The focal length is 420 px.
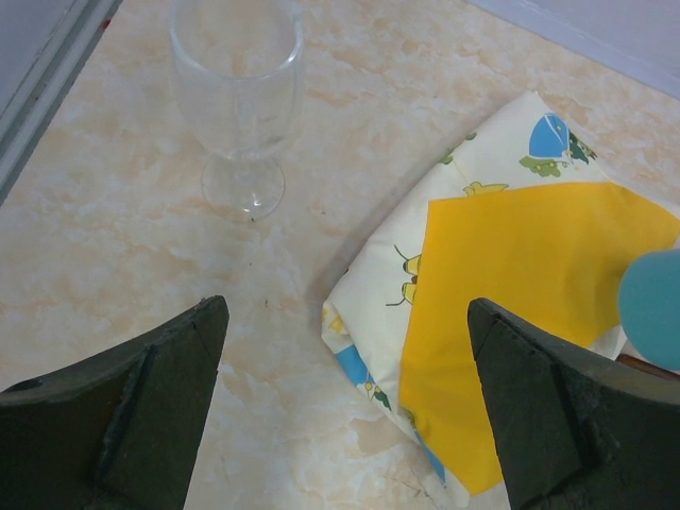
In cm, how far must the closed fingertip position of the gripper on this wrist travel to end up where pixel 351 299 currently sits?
16.5

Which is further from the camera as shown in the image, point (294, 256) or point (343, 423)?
point (294, 256)

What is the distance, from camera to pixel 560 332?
1.074ft

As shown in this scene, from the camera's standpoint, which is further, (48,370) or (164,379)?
(48,370)

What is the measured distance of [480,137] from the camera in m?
0.372

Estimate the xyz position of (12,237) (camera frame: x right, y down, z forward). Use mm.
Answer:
(-247, -13, 304)

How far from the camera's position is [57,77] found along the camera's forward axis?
36.9cm

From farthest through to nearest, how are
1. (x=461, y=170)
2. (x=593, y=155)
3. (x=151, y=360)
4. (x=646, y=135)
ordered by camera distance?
1. (x=646, y=135)
2. (x=593, y=155)
3. (x=461, y=170)
4. (x=151, y=360)

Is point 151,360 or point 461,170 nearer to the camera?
point 151,360

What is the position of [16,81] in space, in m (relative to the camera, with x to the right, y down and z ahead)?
(-0.290, -0.153, 0.362)

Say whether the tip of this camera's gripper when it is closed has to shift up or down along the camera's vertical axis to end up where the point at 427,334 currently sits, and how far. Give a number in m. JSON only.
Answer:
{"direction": "down", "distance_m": 0.042}

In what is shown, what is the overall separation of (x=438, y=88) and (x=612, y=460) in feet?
1.344

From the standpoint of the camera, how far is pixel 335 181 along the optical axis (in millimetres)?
371

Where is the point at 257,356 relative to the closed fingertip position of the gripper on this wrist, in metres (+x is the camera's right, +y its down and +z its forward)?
(-0.069, 0.059, 0.172)

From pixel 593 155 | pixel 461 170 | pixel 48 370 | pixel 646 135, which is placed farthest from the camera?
pixel 646 135

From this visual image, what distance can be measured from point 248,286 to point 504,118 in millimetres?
275

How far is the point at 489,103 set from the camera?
0.430 m

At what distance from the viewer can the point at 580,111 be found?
1.496 feet

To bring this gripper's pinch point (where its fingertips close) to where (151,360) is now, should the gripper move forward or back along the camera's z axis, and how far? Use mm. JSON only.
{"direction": "back", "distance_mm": 55}

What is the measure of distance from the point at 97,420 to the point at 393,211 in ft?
0.967

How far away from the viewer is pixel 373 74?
1.336ft

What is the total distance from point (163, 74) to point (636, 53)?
0.528m

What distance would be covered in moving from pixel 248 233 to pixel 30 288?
16.1cm

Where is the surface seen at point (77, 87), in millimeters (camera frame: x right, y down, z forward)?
(-223, -139, 341)

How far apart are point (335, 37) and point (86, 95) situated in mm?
231

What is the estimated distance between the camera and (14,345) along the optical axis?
28.8cm

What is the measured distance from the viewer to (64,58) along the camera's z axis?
37.6 cm
